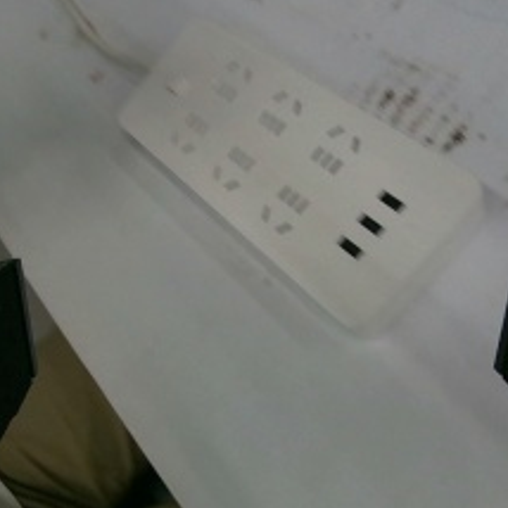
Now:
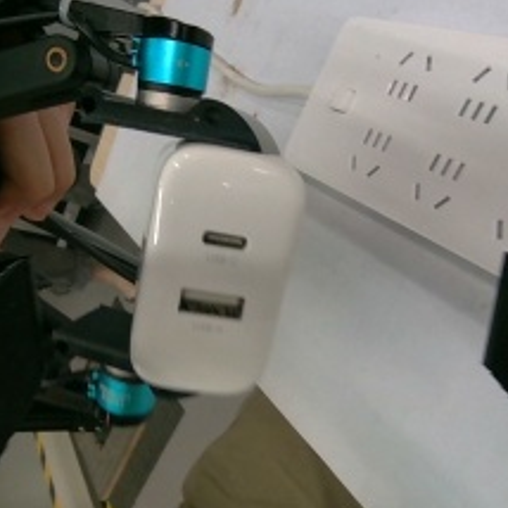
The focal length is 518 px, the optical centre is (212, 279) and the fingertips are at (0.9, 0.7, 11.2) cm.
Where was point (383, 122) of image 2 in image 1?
[204, 111]
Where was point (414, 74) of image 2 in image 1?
[235, 81]
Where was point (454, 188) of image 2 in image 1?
[244, 177]
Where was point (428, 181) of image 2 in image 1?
[227, 167]
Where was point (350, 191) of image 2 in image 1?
[165, 159]
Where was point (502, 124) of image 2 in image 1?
[285, 138]
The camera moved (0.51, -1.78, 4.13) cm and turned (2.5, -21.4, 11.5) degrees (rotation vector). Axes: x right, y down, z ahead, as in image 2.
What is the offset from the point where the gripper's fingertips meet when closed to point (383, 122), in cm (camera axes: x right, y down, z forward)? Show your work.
In image 1: (204, 111)
Lens distortion: small, but the shift is too small to rely on once the turn is undone
Depth: about 25.2 cm
Right of the camera = (x - centre x) * depth / focal length = (383 - 212) * 25.2 / 518 = 8.3 cm
Down from the camera = (y - centre y) * depth / focal length = (122 - 279) * 25.2 / 518 = -7.6 cm
Offset = (right, down, depth) - fingertips = (8.3, -7.6, 25.2) - (0.9, 0.7, 11.2) = (7.4, -8.3, 14.0) cm
Is that point where the fingertips would close? no
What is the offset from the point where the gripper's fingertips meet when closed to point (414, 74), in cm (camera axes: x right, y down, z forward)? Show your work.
In image 1: (235, 81)
Lens distortion: small, but the shift is too small to rely on once the turn is undone
Depth: about 24.2 cm
Right of the camera = (x - centre x) * depth / focal length = (414 - 212) * 24.2 / 518 = 9.4 cm
Down from the camera = (y - centre y) * depth / focal length = (74 - 279) * 24.2 / 518 = -9.6 cm
Offset = (right, down, depth) - fingertips = (9.4, -9.6, 24.2) - (0.9, 0.7, 11.2) = (8.5, -10.3, 13.0) cm
Is that point where the fingertips would close? no
